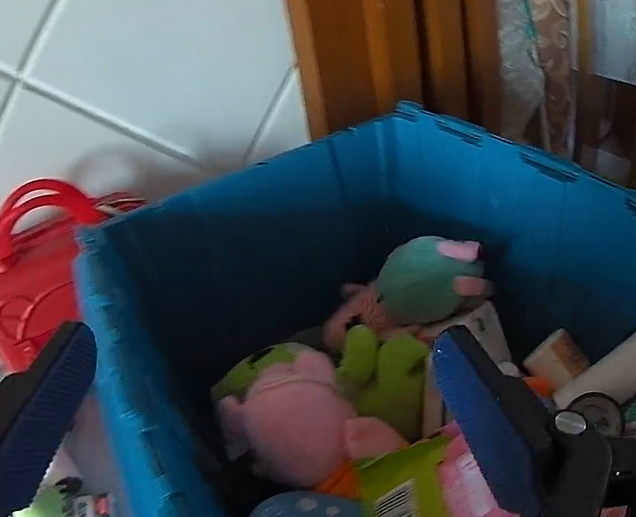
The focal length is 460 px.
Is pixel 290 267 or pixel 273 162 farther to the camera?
pixel 290 267

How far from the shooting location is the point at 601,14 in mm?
1004

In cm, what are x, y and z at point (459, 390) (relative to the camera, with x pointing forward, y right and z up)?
(10.2, 3.4, -3.1)

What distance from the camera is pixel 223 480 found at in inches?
10.65

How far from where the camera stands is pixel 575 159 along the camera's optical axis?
125.1 cm

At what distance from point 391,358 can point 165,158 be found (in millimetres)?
511

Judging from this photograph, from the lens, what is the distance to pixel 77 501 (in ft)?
1.449

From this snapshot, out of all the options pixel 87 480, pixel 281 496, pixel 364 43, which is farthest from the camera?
pixel 364 43

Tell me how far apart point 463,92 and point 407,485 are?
82.0cm

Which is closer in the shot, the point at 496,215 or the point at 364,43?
the point at 496,215

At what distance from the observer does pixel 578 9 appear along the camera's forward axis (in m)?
0.996

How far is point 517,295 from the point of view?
460 millimetres

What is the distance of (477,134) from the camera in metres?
0.434

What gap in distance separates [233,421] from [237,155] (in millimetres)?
583

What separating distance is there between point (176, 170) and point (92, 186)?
0.474 ft

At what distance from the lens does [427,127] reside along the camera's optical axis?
1.612 ft

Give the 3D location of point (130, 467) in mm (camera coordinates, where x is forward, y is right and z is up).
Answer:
(205, -92, -111)

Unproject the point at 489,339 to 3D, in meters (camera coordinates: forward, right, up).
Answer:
(0.422, 0.168, -0.081)

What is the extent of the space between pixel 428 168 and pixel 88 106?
48.9 centimetres

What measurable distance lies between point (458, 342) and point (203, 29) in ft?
2.274

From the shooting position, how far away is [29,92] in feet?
1.723

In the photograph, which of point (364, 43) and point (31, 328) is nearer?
point (31, 328)

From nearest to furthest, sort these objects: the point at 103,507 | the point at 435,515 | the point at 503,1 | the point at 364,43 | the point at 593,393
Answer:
the point at 435,515
the point at 593,393
the point at 103,507
the point at 364,43
the point at 503,1
